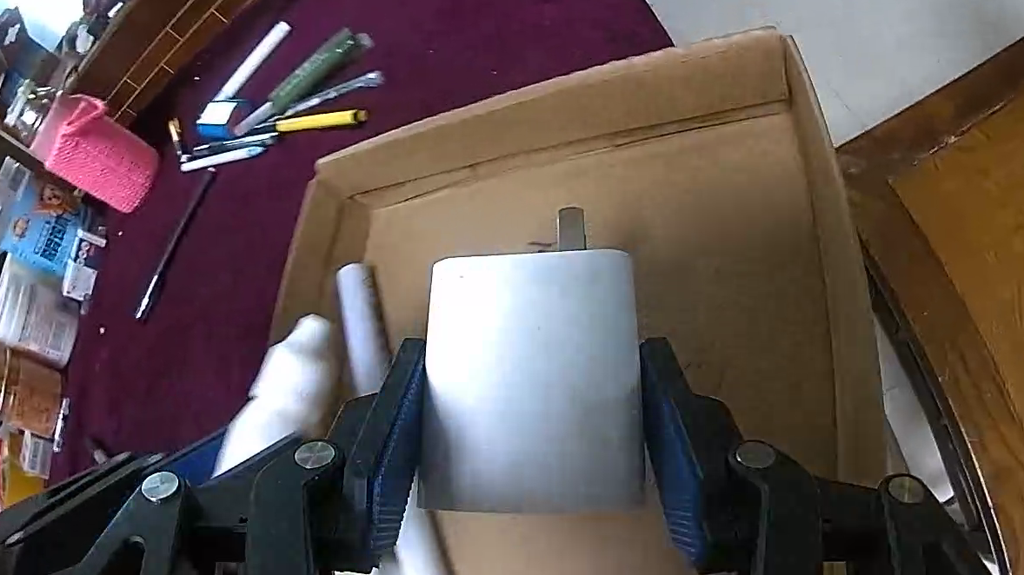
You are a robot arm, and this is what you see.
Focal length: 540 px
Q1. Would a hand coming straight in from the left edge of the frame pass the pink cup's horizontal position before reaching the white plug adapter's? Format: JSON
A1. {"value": "yes"}

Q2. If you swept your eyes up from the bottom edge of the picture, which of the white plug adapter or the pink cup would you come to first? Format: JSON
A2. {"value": "the white plug adapter"}

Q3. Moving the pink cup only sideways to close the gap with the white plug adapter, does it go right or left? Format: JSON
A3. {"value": "right"}

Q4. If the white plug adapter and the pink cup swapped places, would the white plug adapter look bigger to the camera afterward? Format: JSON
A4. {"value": "no"}

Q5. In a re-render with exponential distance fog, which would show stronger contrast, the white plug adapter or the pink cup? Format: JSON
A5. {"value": "the white plug adapter"}

